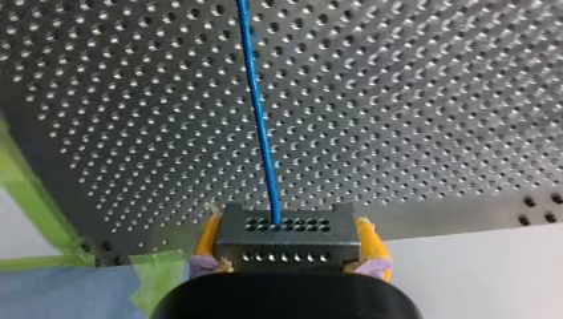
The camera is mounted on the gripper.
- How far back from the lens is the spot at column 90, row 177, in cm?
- approximately 41.8 cm
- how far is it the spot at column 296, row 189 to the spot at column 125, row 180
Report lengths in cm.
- approximately 18.0 cm
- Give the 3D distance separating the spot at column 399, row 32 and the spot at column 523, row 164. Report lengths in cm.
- approximately 19.3 cm
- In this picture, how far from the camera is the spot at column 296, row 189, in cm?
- approximately 42.2 cm
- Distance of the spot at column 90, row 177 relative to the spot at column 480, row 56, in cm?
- approximately 38.5 cm
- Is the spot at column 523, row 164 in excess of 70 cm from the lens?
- no
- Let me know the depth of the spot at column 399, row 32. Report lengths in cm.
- approximately 31.7 cm
